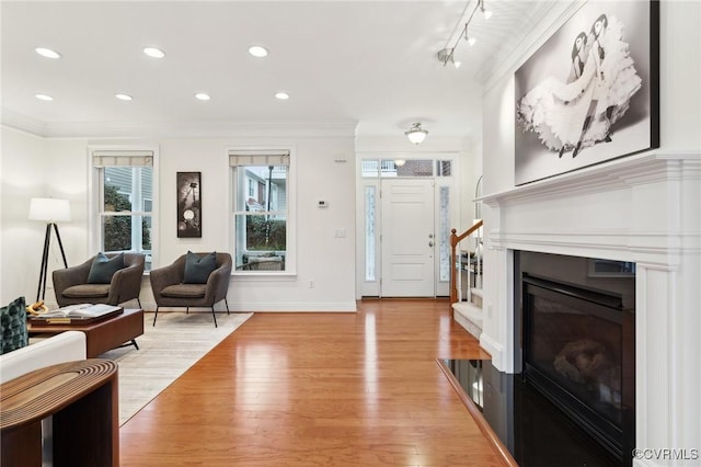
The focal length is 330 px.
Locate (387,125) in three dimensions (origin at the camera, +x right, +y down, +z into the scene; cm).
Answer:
(54, -158, 484)

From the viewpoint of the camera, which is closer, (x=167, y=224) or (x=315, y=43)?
(x=315, y=43)

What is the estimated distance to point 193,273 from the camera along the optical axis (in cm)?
427

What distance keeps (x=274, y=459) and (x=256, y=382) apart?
0.90 m

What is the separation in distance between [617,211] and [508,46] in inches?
67.8

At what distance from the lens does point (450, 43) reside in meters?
2.66

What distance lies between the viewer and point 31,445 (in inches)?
42.3

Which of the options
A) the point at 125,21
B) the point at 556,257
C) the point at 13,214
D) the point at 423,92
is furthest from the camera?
the point at 13,214

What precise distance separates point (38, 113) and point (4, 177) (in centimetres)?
92

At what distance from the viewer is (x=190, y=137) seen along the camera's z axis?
4.74 metres

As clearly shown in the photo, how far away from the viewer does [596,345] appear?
1.74 meters

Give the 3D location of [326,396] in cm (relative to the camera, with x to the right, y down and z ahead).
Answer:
(-16, 112, 227)

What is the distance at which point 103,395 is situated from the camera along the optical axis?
1.33m

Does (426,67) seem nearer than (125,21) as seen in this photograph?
No

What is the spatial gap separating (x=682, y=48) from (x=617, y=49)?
28cm

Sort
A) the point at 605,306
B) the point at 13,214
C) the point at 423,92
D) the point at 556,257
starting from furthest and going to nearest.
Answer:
the point at 13,214 > the point at 423,92 > the point at 556,257 > the point at 605,306

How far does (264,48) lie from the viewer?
2.75 meters

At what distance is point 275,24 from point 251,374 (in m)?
2.66

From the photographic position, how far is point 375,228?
5668mm

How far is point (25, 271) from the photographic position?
4.45m

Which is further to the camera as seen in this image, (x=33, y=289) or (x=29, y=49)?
(x=33, y=289)

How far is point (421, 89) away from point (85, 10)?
288 cm

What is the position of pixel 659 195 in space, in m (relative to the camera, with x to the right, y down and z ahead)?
(1.15, -0.14, 1.24)
